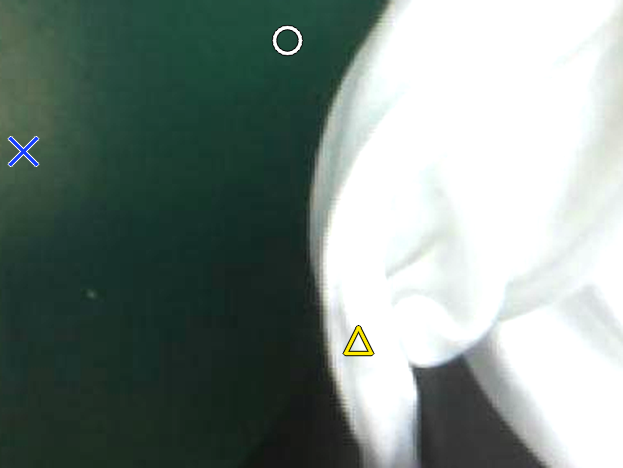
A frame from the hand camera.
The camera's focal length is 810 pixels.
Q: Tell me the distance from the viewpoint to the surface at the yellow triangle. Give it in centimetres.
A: 10.8
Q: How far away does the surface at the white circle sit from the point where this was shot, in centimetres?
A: 10.0
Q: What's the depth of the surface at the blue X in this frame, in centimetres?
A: 10.8
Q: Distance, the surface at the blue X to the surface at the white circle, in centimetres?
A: 3.7
